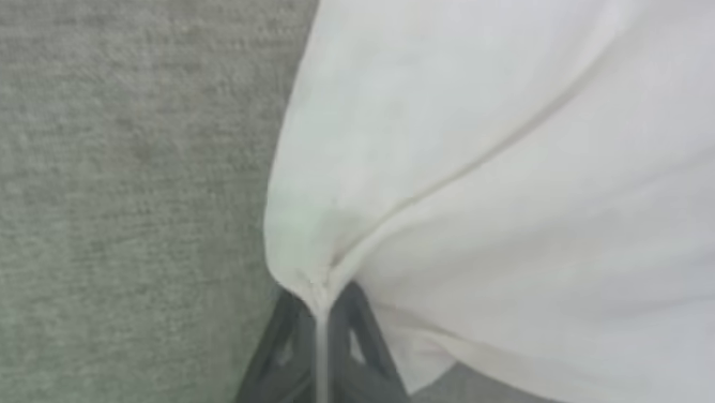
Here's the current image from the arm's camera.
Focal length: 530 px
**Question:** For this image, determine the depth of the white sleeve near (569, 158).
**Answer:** Approx. 9.1 centimeters

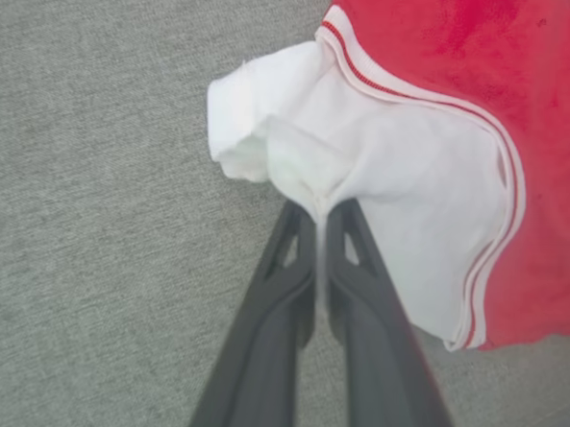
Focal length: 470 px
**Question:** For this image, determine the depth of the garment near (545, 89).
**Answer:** Approx. 19.0 centimeters

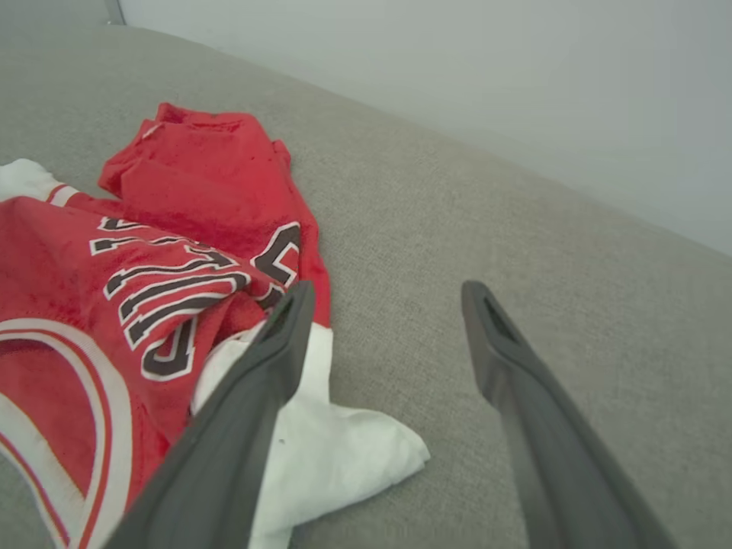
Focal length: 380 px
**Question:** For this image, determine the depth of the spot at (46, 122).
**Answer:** Approx. 33.5 centimeters

